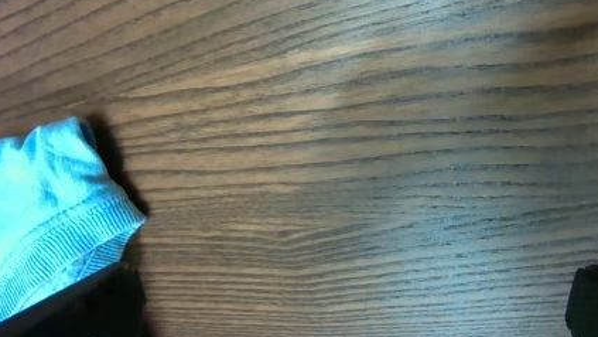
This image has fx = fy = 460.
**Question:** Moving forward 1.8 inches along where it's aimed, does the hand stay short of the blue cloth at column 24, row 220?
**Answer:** yep

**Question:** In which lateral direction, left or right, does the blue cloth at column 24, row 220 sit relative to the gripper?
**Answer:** left

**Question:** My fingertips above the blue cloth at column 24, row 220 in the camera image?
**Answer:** nope

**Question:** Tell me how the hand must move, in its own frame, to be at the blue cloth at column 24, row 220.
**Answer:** 5.6 inches left, 1.9 inches down, 3.4 inches forward

